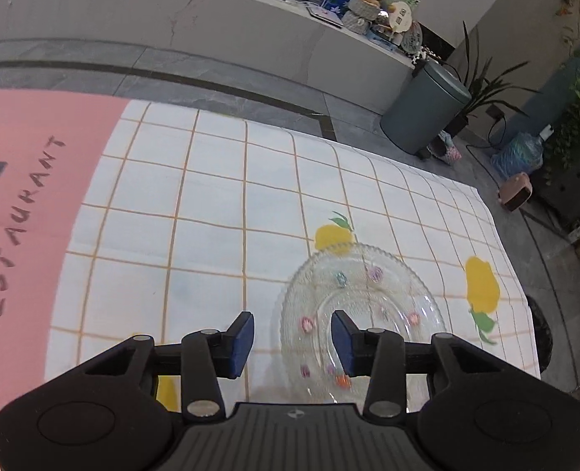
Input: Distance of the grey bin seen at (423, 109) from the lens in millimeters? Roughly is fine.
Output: 1128mm
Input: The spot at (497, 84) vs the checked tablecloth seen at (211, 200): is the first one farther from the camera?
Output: yes
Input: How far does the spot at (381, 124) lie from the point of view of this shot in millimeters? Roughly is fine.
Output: 1326mm
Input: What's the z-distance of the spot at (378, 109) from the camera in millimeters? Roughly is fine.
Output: 1340mm
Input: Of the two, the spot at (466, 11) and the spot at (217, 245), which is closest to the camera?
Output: the spot at (217, 245)
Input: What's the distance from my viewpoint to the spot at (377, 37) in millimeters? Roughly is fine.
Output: 1123mm
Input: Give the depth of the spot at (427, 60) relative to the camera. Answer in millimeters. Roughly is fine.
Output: 1101mm
